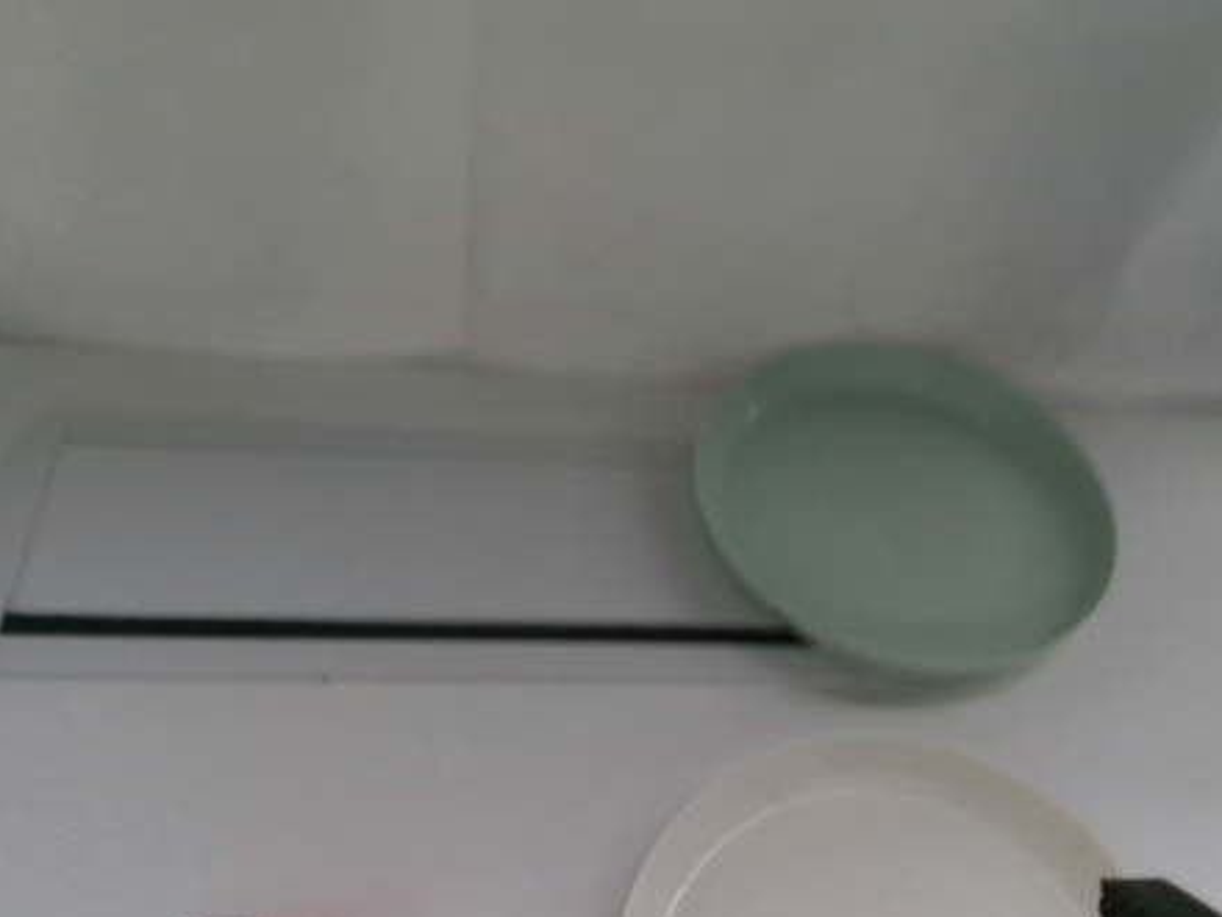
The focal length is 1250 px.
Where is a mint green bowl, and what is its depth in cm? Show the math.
Pixel: (906, 515)
Edges: (765, 367), (1044, 646)
Size in the image = √((1044 − 765)² + (646 − 367)²) = 395 px
True size ≈ 18.4 cm
Depth = focal length × true size / size in the image = 1250 × 18.4 / 395 = 58.2 cm
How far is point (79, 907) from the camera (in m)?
0.414
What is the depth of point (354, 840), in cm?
43.9
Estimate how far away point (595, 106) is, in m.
0.472
